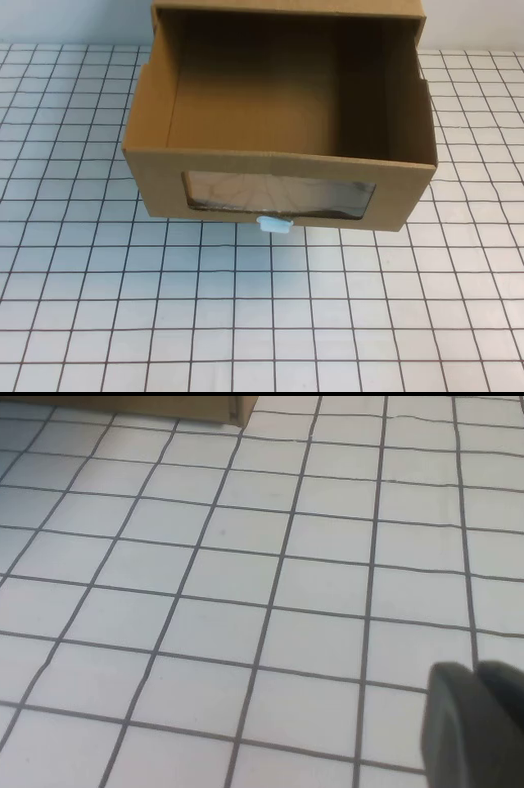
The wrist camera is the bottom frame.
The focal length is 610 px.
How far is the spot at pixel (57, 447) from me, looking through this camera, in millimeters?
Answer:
439
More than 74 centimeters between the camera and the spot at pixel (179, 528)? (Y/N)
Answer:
N
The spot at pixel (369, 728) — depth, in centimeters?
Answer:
26.3
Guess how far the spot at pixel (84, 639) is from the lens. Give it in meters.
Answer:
0.304
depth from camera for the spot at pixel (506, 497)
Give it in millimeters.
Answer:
383
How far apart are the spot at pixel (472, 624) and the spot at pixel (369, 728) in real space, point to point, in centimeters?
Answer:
8.3
